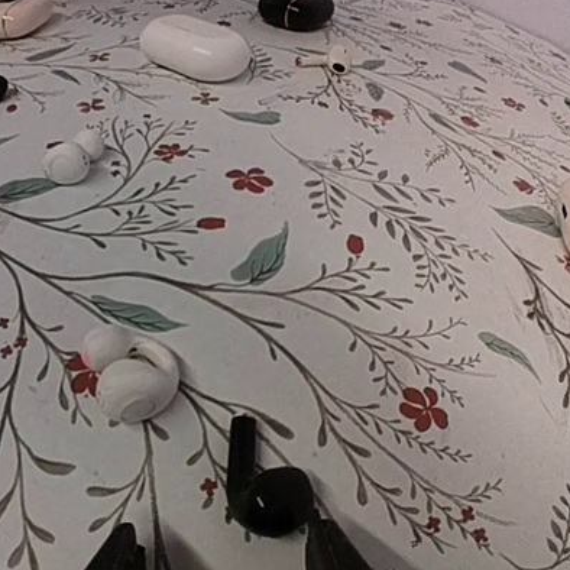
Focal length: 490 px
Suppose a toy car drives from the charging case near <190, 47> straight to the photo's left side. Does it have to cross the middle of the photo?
no

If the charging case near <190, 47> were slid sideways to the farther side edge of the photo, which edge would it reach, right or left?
right

